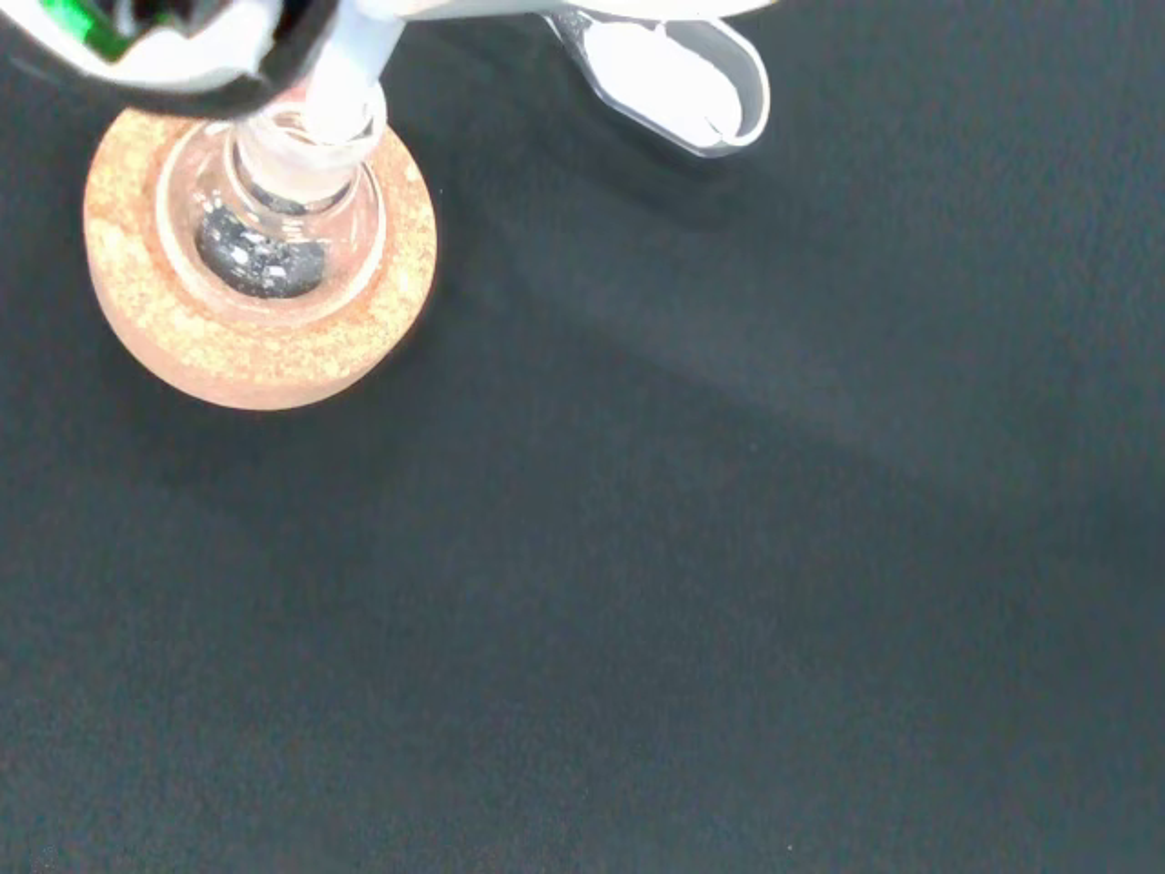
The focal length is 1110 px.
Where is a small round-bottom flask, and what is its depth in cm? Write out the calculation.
Location: (264, 254)
Opposite edges: (93, 275), (434, 228)
Size in pixels = sqrt((434 - 93)^2 + (275 - 228)^2) = 344 px
Real size: about 7.8 cm
Depth = focal length * real size / size in pixels = 1110 * 7.8 / 344 = 25.2 cm
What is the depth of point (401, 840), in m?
0.278
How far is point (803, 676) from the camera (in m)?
0.328
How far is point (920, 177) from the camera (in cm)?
37.2
